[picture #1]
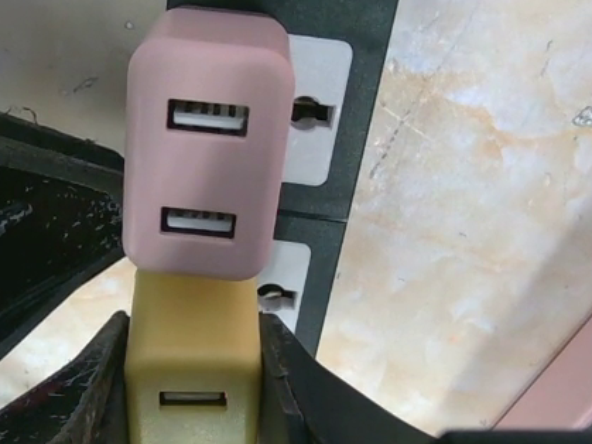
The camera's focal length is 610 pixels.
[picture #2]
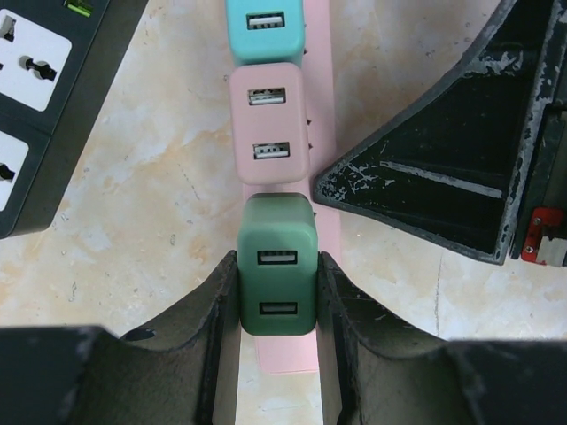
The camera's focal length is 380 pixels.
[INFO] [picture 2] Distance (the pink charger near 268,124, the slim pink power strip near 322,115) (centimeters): 7.8
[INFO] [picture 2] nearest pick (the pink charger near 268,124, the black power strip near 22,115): pink charger
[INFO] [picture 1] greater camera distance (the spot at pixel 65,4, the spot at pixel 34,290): spot at pixel 65,4
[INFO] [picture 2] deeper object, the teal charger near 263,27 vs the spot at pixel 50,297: spot at pixel 50,297
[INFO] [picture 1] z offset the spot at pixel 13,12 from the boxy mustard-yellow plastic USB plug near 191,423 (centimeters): 4.0
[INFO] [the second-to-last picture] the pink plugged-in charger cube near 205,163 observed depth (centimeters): 9.5
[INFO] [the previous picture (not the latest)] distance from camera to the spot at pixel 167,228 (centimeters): 10.1
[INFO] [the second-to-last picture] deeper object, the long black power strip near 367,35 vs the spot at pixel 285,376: long black power strip near 367,35
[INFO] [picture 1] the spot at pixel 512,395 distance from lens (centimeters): 22.0
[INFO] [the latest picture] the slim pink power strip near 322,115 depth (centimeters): 19.5
